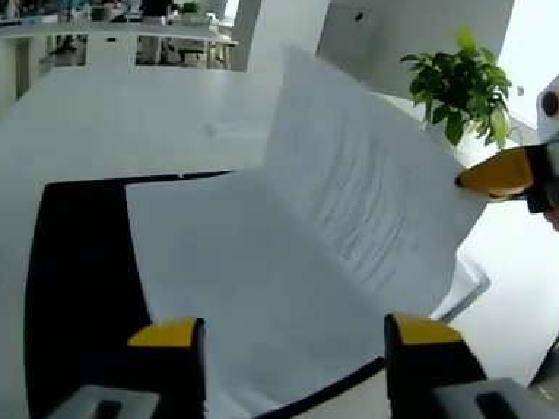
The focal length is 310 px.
Does the camera see pixel (148, 177) from a shorter distance than pixel (145, 8)? Yes or no?

yes

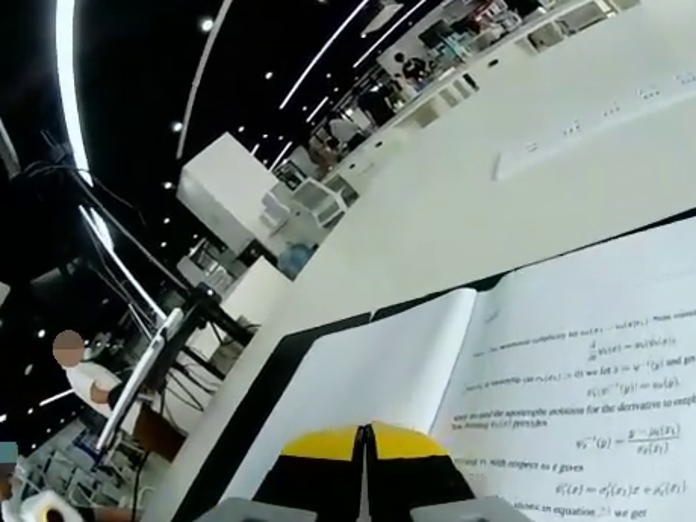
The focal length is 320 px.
Does the camera see pixel (301, 379) from a shorter distance than pixel (356, 254)? Yes or no?

yes

